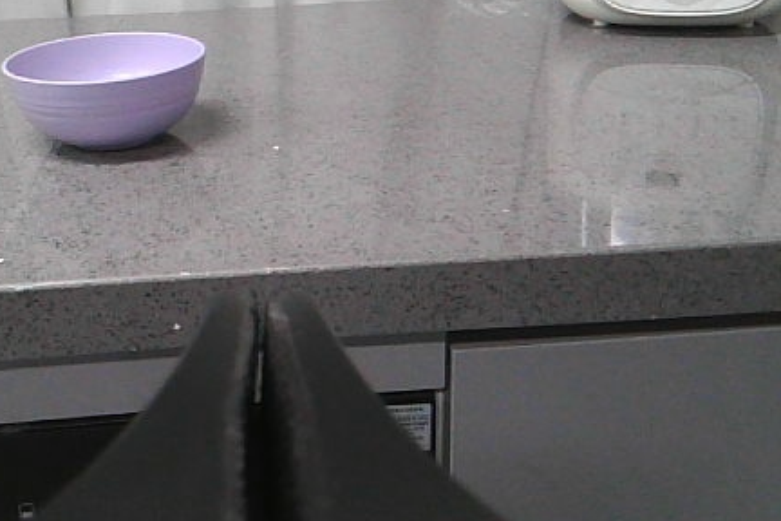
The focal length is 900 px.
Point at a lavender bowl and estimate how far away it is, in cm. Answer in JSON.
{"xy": [102, 91], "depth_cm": 53.7}
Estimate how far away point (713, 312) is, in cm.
44.2
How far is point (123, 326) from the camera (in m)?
0.43
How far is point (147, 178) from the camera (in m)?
0.54
